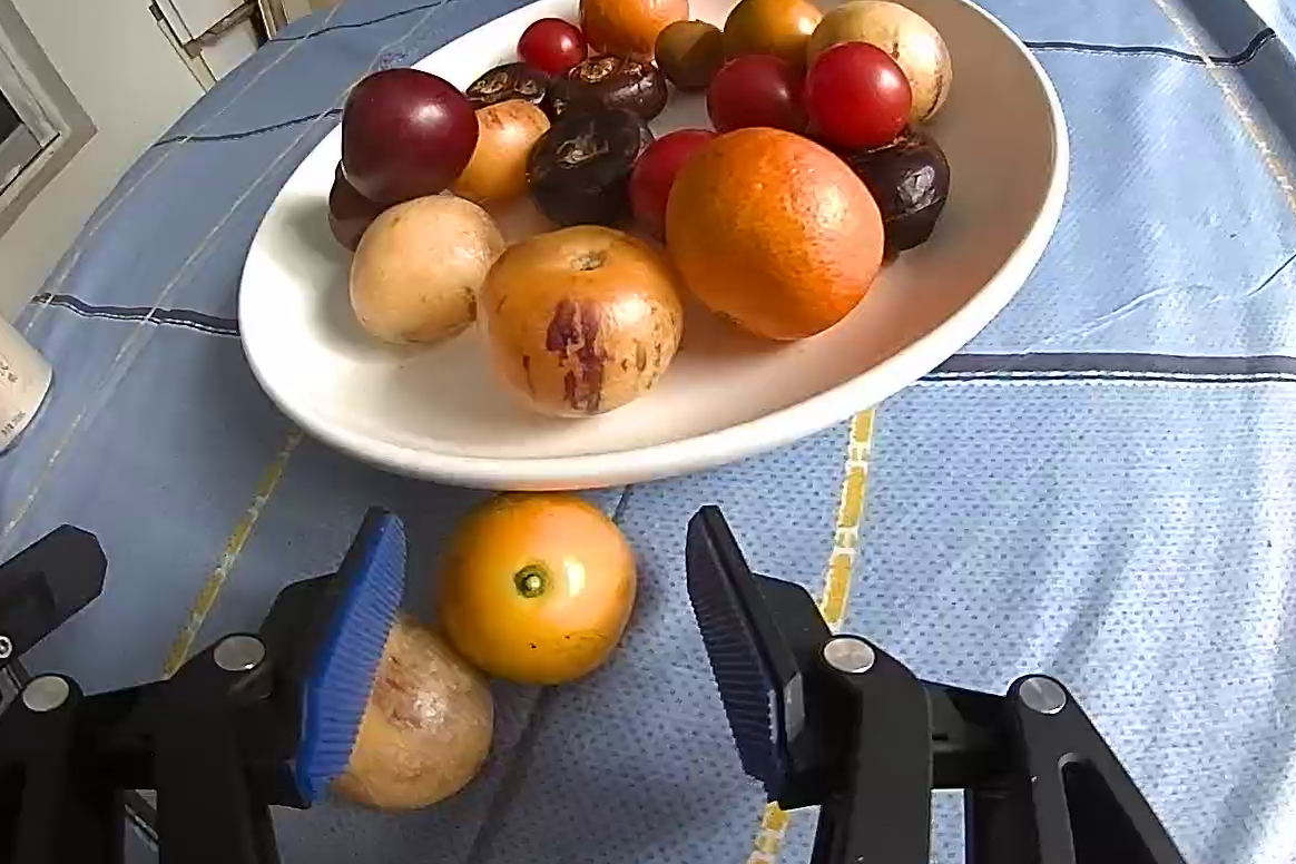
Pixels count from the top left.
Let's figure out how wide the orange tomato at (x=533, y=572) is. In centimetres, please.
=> Something like 3.4 centimetres.
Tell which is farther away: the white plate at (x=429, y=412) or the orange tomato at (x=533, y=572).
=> The white plate is the farther one.
